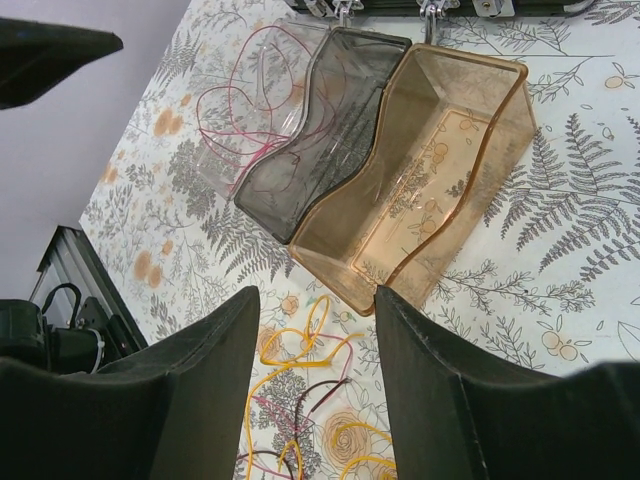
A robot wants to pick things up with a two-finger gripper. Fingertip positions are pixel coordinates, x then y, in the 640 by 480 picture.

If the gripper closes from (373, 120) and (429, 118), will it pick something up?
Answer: Yes

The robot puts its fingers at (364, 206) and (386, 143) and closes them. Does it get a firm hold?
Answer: No

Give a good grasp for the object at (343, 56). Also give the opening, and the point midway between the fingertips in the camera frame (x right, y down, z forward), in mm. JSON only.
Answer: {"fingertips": [[352, 164], [401, 187]], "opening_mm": 51, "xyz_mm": [41, -51, 291]}

